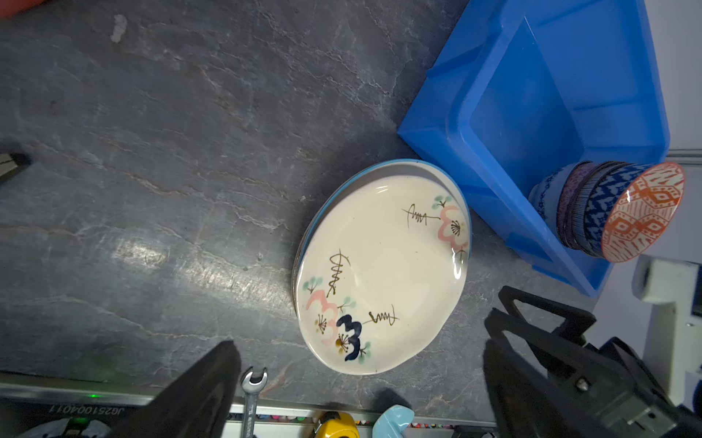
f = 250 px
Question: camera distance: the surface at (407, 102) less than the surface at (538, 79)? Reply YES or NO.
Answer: YES.

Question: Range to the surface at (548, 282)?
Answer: 0.483 meters.

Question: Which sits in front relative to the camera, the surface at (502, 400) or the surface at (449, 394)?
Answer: The surface at (502, 400).

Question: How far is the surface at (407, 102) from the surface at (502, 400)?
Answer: 0.247 meters.

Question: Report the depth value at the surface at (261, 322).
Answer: 0.240 meters.

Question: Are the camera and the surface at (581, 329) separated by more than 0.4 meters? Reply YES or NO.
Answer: NO.

